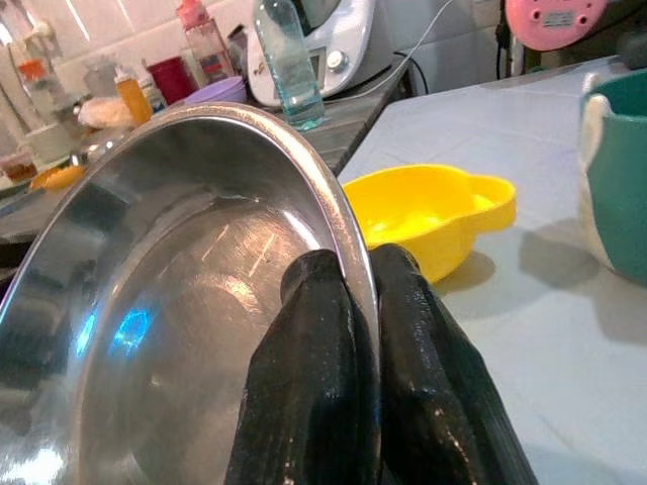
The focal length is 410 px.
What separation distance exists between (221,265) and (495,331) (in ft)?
0.494

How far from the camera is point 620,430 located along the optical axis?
0.154 meters

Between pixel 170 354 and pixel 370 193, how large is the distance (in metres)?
0.186

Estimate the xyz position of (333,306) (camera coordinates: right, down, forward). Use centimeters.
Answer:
(0.1, 1.2, 7.0)

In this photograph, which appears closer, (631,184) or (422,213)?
(631,184)

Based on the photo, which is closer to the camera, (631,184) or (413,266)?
(413,266)

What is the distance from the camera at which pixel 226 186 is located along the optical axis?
14.4 centimetres

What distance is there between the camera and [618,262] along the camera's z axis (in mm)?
215

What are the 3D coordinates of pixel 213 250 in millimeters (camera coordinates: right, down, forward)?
(-41, 5, 151)

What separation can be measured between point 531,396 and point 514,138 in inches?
12.38

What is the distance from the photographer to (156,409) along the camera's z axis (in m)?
0.147

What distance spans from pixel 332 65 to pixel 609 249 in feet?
2.109

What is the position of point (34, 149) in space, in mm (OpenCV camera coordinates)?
(-777, -234, 1096)

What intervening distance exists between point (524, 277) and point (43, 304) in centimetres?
24.8

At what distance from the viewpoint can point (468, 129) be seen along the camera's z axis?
476 mm

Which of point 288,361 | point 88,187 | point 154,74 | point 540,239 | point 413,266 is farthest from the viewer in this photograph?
point 154,74

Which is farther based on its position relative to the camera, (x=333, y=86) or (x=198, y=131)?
(x=333, y=86)

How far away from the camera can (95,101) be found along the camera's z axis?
101.3 centimetres

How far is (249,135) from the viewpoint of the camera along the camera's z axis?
112 millimetres

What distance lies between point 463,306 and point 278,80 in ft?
1.668

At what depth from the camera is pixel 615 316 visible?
203 millimetres

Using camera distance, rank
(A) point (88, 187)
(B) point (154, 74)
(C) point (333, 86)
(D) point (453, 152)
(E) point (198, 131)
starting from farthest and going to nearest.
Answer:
(B) point (154, 74), (C) point (333, 86), (D) point (453, 152), (A) point (88, 187), (E) point (198, 131)

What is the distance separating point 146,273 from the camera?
0.171m
